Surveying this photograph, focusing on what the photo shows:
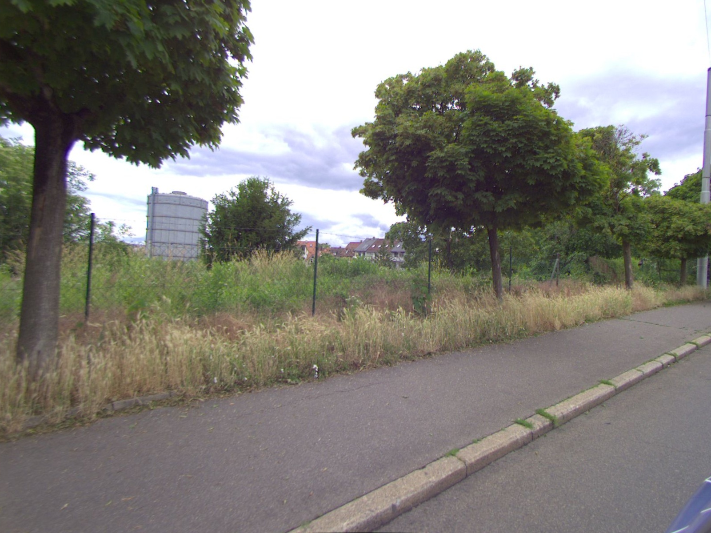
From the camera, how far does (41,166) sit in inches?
142

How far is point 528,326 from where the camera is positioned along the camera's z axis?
856 centimetres

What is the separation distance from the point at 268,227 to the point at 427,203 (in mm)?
6895

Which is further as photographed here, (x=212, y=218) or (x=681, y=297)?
(x=681, y=297)

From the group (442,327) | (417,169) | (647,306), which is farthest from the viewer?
(647,306)

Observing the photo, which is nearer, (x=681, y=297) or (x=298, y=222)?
(x=298, y=222)

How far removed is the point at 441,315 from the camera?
7.38 metres

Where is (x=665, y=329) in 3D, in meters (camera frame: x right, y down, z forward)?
(6.80, 1.34, 9.56)

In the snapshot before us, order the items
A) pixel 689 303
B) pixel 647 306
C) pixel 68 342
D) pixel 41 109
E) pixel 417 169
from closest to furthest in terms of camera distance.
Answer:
pixel 41 109
pixel 68 342
pixel 417 169
pixel 647 306
pixel 689 303

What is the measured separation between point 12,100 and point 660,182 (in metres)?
49.3

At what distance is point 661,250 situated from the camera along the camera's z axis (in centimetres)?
1746

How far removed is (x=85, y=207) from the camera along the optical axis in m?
14.1

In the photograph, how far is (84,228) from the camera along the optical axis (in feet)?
46.6

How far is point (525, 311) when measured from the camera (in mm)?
8763

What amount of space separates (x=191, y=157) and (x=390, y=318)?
4170 millimetres

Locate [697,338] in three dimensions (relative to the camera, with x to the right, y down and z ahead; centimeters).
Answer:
(669, 136, 851)

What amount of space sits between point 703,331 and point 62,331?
11.6 metres

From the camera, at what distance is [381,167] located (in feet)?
32.5

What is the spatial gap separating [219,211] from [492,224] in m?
8.67

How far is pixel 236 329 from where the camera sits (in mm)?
5697

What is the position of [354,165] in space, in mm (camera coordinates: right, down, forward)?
(-8, -1872, 8521)

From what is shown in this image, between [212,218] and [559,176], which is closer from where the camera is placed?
[559,176]

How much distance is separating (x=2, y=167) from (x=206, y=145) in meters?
10.2
